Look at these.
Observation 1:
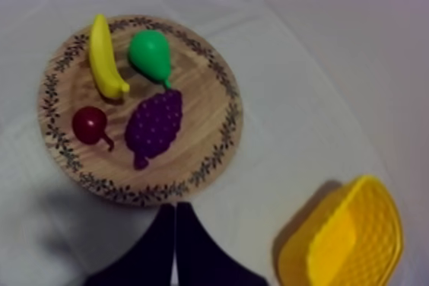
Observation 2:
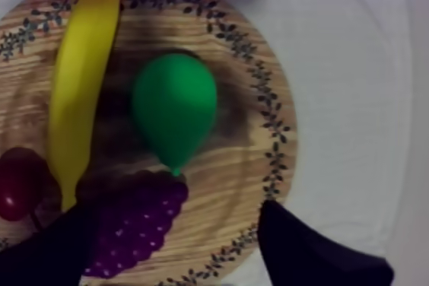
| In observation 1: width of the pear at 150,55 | 6.4 centimetres |
